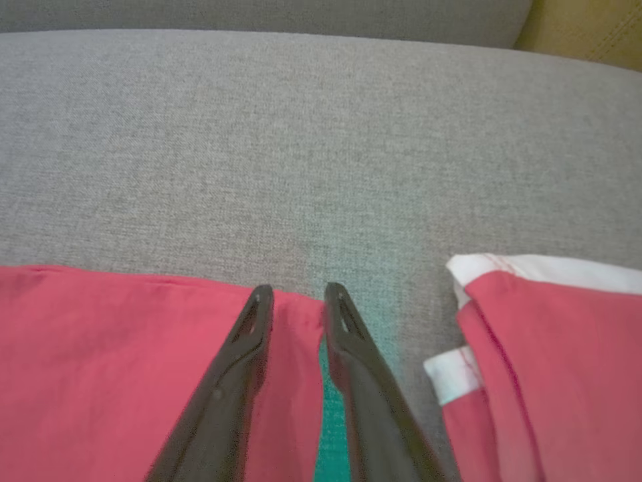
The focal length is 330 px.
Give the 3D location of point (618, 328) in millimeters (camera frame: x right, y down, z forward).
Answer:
(78, 23, 88)

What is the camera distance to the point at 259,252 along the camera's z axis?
4.69 inches

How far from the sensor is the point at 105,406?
0.092m

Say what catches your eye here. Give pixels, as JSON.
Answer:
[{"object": "green glow", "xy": [360, 295]}]

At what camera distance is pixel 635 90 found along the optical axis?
183mm

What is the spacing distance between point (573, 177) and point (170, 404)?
0.178 m

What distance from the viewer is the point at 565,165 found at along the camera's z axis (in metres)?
0.149

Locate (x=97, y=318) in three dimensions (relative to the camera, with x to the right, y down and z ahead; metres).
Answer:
(-0.073, 0.025, 0.099)

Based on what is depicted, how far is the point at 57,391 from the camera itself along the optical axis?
92 millimetres

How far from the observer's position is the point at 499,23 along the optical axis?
308 millimetres

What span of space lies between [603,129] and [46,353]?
246 mm

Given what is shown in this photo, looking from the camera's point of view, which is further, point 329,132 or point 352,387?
point 329,132

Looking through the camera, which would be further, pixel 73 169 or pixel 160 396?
pixel 73 169

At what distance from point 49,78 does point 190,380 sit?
162 millimetres

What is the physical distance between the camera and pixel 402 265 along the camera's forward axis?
0.400 ft

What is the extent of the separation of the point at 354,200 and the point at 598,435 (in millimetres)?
96

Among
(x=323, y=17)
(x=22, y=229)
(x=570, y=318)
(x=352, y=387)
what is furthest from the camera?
(x=323, y=17)

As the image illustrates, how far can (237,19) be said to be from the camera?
0.909ft
